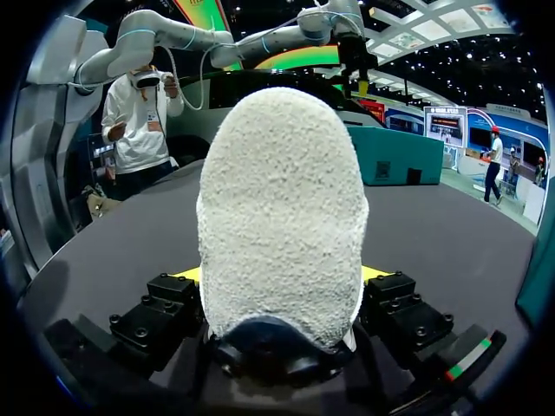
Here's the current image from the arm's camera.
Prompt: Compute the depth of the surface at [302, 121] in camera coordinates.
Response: 5 cm

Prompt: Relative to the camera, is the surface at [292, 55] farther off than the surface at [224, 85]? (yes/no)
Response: yes

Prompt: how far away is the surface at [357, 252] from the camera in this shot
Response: 6 cm

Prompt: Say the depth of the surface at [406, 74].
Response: 432 cm

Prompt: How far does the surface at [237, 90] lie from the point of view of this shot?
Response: 224 cm

